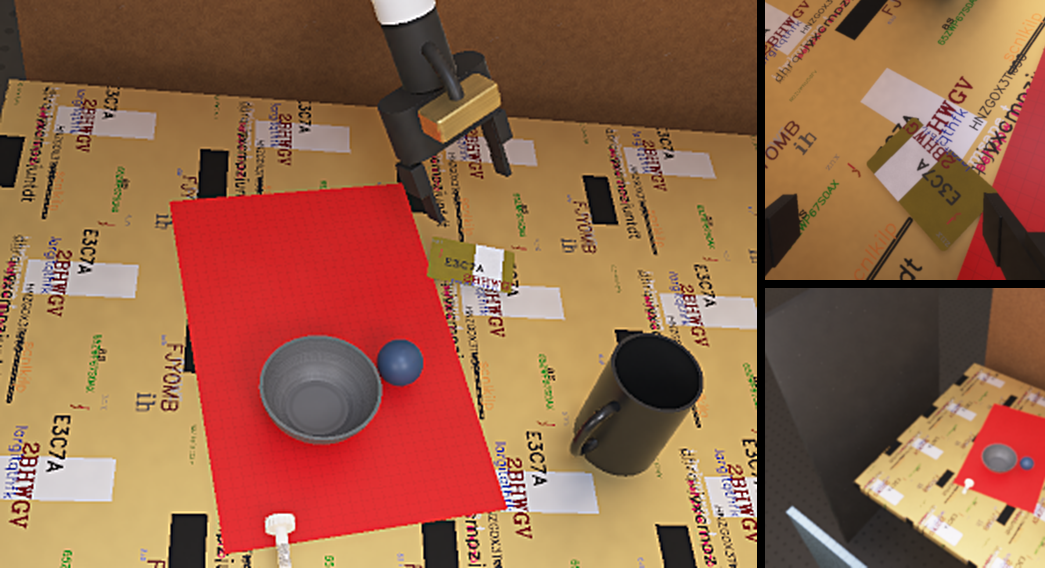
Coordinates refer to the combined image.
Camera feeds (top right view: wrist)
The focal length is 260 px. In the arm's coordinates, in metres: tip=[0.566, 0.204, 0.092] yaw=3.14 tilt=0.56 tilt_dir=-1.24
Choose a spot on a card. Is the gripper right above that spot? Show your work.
Card: at (930, 182)
Where the gripper would land: (921, 219)
Offset right in the picture ≈ 0.006 m
Offset up in the picture ≈ 0.025 m
Picture right, in the arm's axes = (cos(yaw), sin(yaw)) = (cos(3.14), sin(3.14)) = (-1.000, 0.002)
Picture up, in the arm's axes = (-sin(yaw), cos(yaw)) = (-0.002, -1.000)
Move = offset right × picture right + offset up × picture up = 0.006 × (-1.000, 0.002) + 0.025 × (-0.002, -1.000) = (-0.006, -0.025) m
Goal = tip + move = (0.566, 0.204) + (-0.006, -0.025) = (0.560, 0.179) m
Distance to move = √((-0.006)² + (-0.025)²) = 0.026 m
Lined up (within 0.02 m)? 0.026 ≥ 0.02, so no
